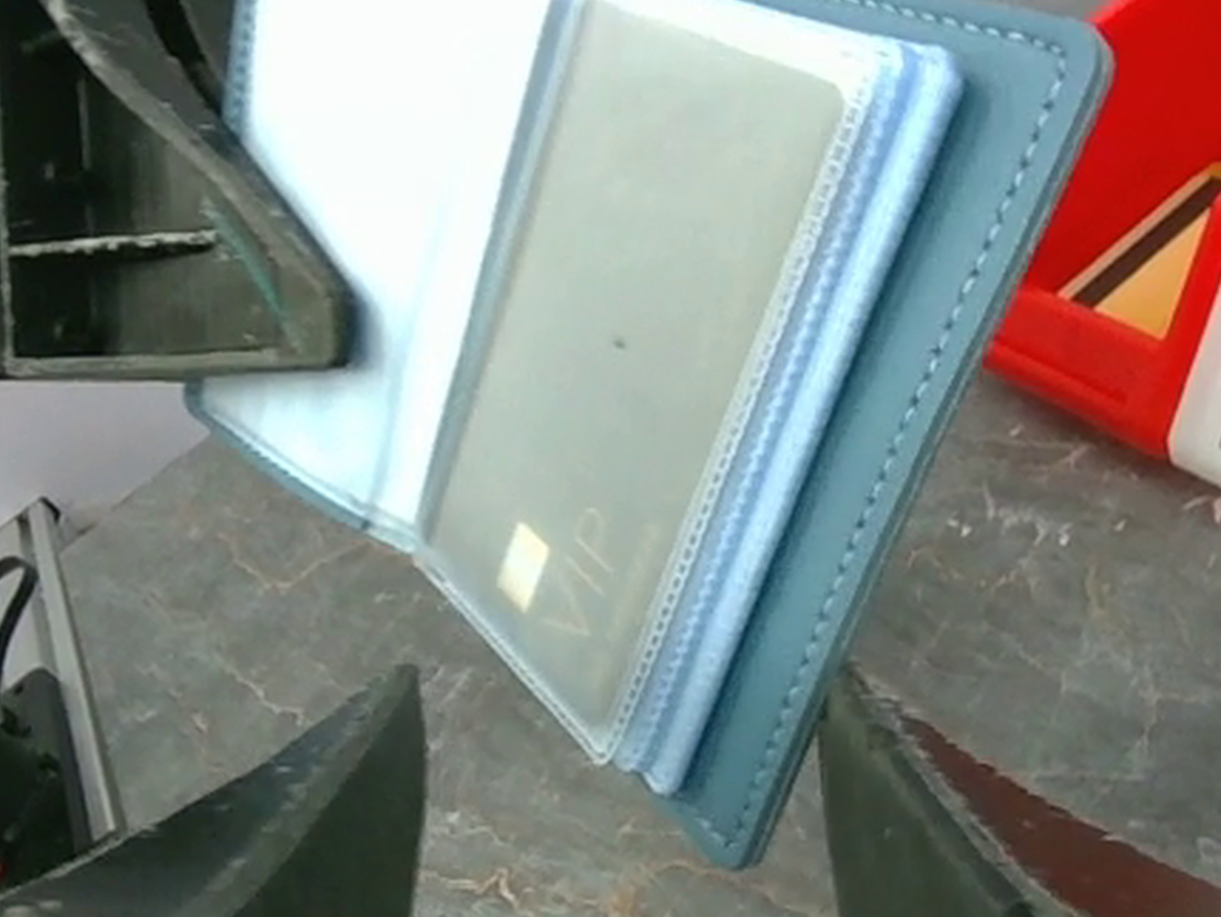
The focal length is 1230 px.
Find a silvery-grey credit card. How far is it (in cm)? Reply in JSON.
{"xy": [688, 140], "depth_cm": 14.3}
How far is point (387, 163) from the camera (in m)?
0.19
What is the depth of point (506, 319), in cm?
17.1
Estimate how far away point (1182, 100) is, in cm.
41.7
